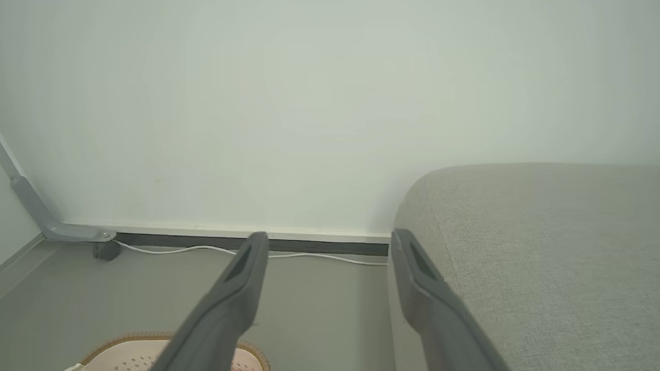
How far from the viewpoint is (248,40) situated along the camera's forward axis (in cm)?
58.9

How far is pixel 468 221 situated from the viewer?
382mm

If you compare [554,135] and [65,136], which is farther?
[65,136]

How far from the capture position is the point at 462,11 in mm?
540

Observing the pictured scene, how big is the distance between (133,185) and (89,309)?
32.0 centimetres

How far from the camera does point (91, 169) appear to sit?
769 millimetres

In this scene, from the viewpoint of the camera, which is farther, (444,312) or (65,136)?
(65,136)

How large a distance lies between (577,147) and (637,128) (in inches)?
4.49

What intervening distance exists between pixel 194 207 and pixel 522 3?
32.60 inches

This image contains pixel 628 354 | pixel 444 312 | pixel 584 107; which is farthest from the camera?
pixel 584 107

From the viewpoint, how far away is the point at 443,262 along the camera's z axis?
0.347 meters

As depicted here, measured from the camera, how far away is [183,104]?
664mm

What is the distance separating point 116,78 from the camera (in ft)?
2.112

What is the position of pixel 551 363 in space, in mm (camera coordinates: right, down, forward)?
(167, 134, 217)

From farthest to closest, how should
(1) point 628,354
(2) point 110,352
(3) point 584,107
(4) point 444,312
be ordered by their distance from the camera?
(3) point 584,107 > (2) point 110,352 > (1) point 628,354 > (4) point 444,312

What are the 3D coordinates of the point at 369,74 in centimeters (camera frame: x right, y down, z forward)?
(7.4, -21.3, 60.6)

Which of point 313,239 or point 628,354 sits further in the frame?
point 313,239

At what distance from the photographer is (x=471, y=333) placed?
0.214ft

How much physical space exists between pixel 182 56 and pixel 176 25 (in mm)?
54

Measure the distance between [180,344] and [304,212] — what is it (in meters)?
0.731

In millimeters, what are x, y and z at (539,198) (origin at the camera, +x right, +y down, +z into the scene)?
(268, 16, 392)

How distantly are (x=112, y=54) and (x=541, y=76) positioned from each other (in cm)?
83.4

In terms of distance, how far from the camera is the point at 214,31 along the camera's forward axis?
23.06 inches
